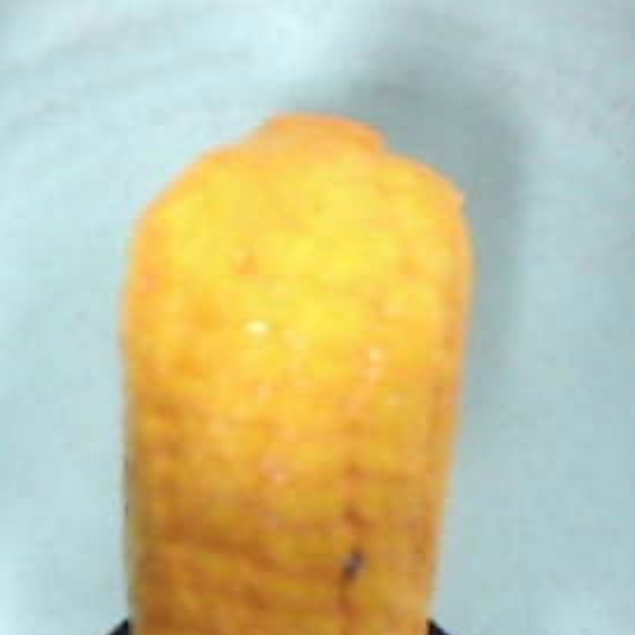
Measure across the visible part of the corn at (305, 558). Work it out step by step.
True size ~ 2.9 cm
Opposite edges: (129, 558), (433, 558)
Size in pixels = 433 - 129 = 304 px
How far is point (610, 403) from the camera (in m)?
0.150
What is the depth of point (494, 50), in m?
0.143
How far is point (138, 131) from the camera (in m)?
0.145
